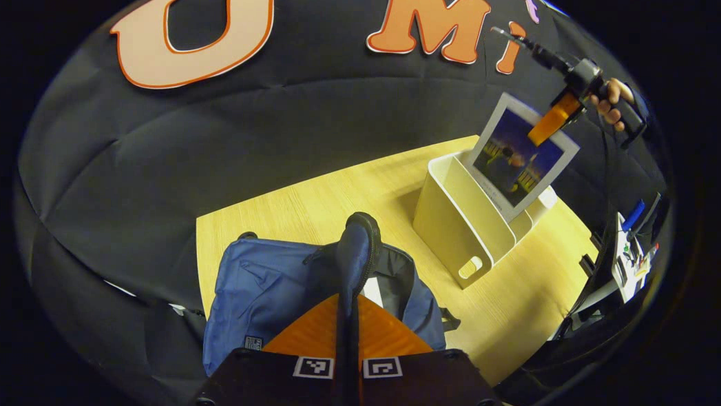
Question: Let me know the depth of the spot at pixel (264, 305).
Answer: roughly 28.9cm

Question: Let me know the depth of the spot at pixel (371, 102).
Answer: roughly 47.7cm

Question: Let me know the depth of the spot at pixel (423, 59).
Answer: roughly 40.7cm

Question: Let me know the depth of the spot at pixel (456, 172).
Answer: roughly 45.1cm

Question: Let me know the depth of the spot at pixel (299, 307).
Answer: roughly 30.1cm

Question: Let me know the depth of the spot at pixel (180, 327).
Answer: roughly 39.4cm

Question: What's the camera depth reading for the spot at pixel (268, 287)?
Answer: roughly 31.2cm

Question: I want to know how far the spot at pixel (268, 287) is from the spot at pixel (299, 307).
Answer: roughly 6.3cm

